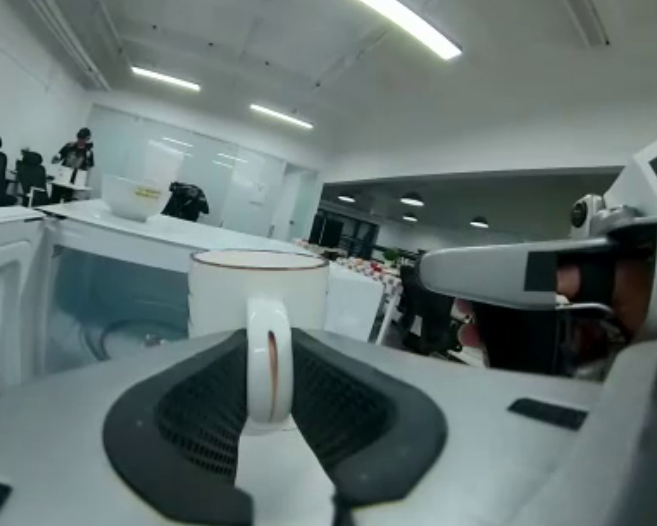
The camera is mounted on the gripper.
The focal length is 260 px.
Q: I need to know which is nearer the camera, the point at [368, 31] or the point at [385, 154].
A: The point at [368, 31] is in front.
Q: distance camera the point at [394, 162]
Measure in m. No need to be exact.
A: I'd say 4.0 m.
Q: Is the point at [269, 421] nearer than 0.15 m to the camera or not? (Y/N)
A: Y
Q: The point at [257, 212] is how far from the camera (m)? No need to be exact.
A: Roughly 5.4 m.
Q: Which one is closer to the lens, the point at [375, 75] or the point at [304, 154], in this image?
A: Going with the point at [375, 75].
